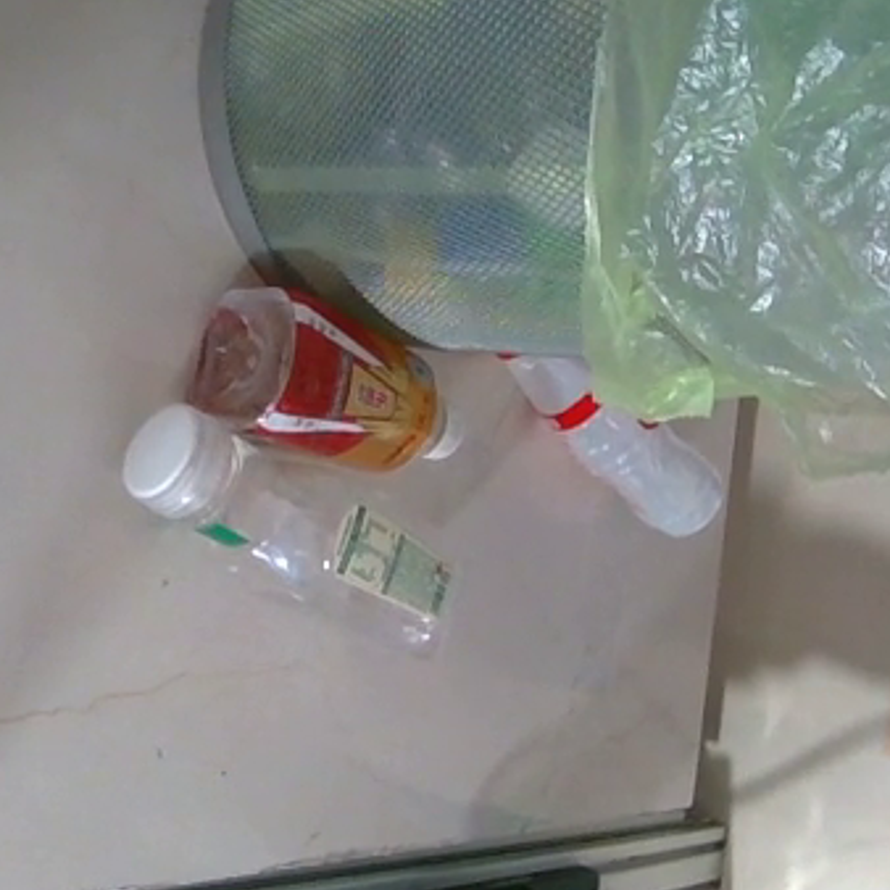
(1) If image x increased to the left instead, would the x of the white-capped bottle at (330, 551) minus the x of the white cap at (185, 454) be positive or negative?
Solution: Negative
(2) If the photo were cut vertically halfway between the white-capped bottle at (330, 551) and the white cap at (185, 454), would the white-capped bottle at (330, 551) be on the right or left piece?
Solution: Right
